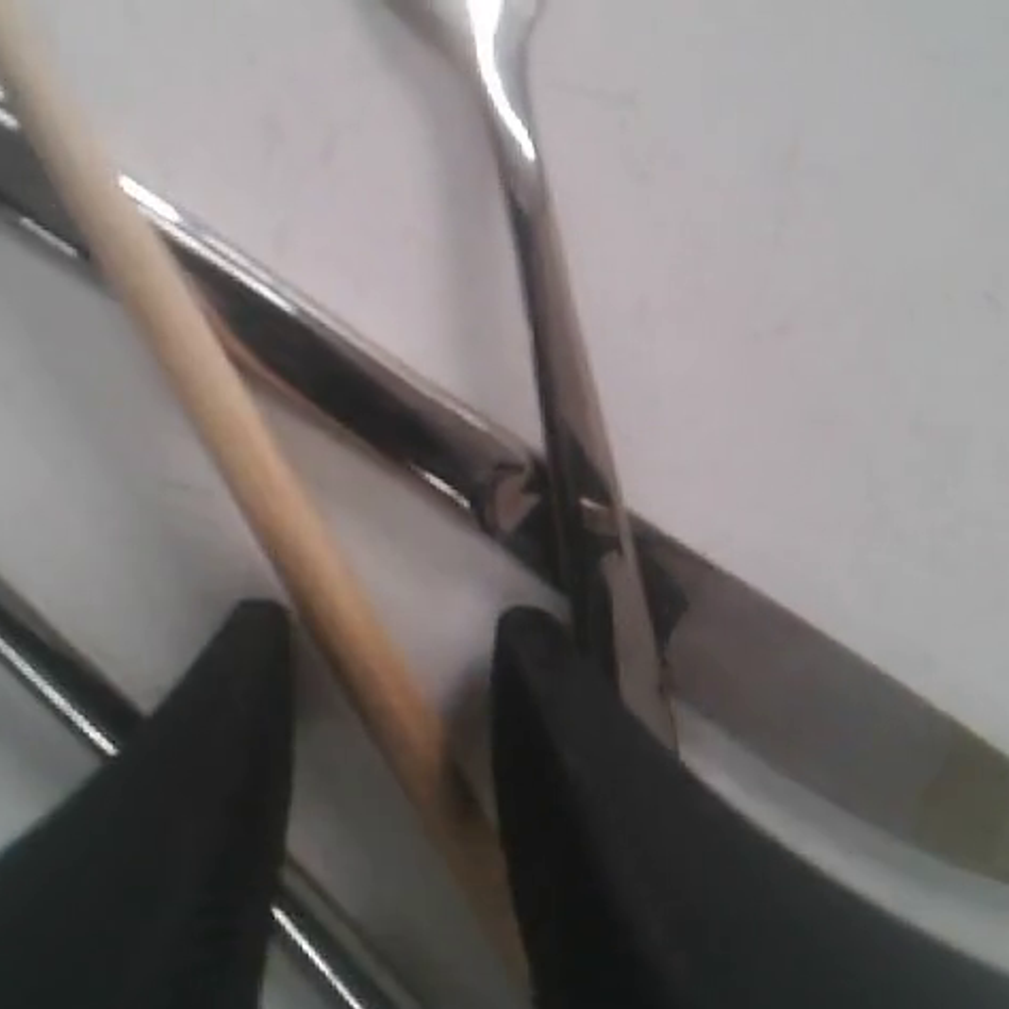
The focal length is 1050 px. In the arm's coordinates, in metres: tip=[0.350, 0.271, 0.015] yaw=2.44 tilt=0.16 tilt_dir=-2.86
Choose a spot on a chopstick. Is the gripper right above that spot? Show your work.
Chopstick: pixel (150, 322)
Where the gripper would land: (387, 744)
Gap right in the image ≈ -0.027 m
Gap up in the image ≈ 0.047 m
Image right, in the arm's axes = (cos(yaw), sin(yaw)) = (cos(2.44), sin(2.44)) = (-0.764, 0.645)
Image up, in the arm's axes = (-sin(yaw), cos(yaw)) = (-0.645, -0.764)
Move = gap right × image right + gap up × image up = -0.027 × (-0.764, 0.645) + 0.047 × (-0.645, -0.764) = (-0.010, -0.053) m
Target = tip + move = (0.350, 0.271) + (-0.010, -0.053) = (0.340, 0.218) m
Distance to move = √((-0.010)² + (-0.053)²) = 0.054 m
Lined up (within 0.02 m)? 0.054 ≥ 0.02, so no
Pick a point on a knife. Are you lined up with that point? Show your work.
Knife: pixel (822, 722)
Where the gripper would land: (387, 744)
Gap right in the image ≈ 0.053 m
Gap up in the image ≈ 0.001 m
Image right, in the arm's axes = (cos(yaw), sin(yaw)) = (cos(2.44), sin(2.44)) = (-0.764, 0.645)
Image up, in the arm's axes = (-sin(yaw), cos(yaw)) = (-0.645, -0.764)
Move = gap right × image right + gap up × image up = 0.053 × (-0.764, 0.645) + 0.001 × (-0.645, -0.764) = (-0.041, 0.033) m
Target = tip + move = (0.350, 0.271) + (-0.041, 0.033) = (0.309, 0.304) m
Distance to move = √((-0.041)² + 0.033²) = 0.053 m
Lined up (within 0.02 m)? 0.053 ≥ 0.02, so no
